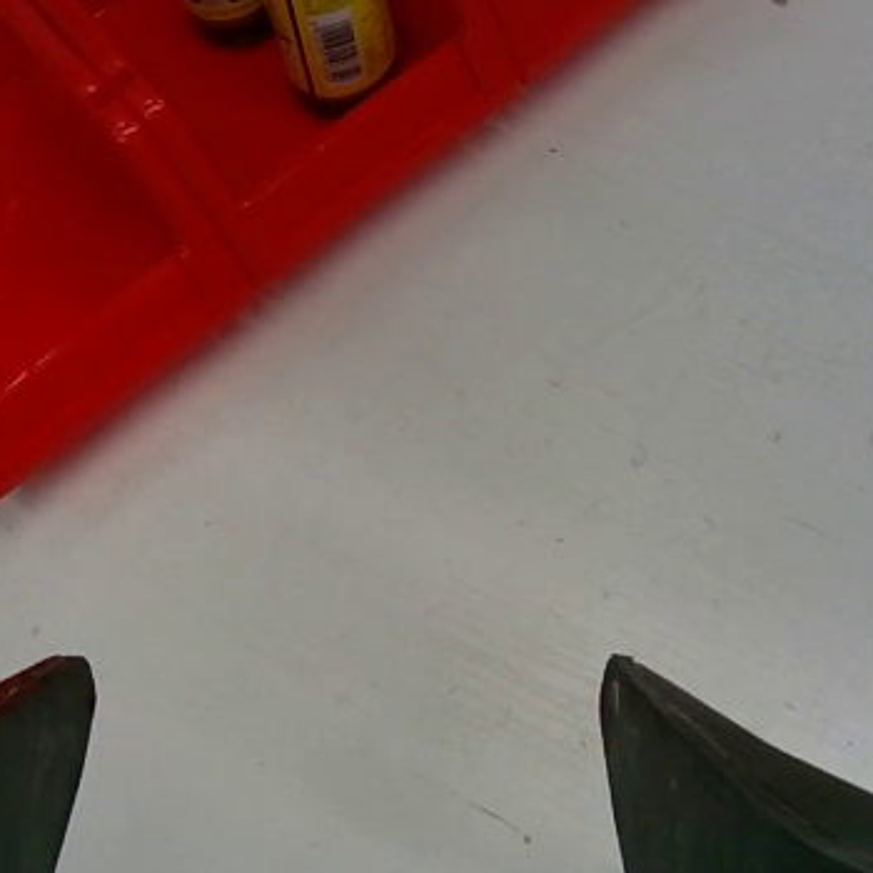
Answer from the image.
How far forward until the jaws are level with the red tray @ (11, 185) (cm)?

28.9 cm in the pointing direction.

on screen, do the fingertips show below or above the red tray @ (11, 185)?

In the picture, the fingertips are below the red tray @ (11, 185).

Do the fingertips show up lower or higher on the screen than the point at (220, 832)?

In the picture, the fingertips appear higher than the point at (220, 832).

